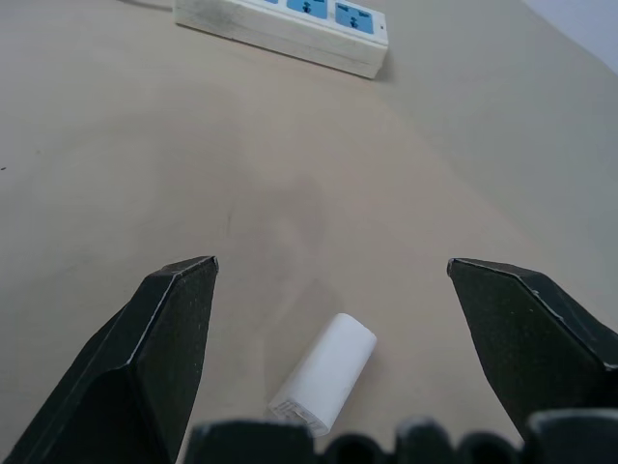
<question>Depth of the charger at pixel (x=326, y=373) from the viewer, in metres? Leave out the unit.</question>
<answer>0.172</answer>
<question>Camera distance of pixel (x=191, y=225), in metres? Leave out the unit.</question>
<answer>0.213</answer>
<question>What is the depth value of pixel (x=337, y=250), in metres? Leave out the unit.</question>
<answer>0.234</answer>
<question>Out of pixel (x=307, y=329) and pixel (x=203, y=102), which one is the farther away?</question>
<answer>pixel (x=203, y=102)</answer>
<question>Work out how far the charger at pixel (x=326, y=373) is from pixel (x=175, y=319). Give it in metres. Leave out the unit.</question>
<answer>0.115</answer>
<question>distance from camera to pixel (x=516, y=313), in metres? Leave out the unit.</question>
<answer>0.074</answer>
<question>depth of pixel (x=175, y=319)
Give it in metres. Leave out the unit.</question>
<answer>0.072</answer>
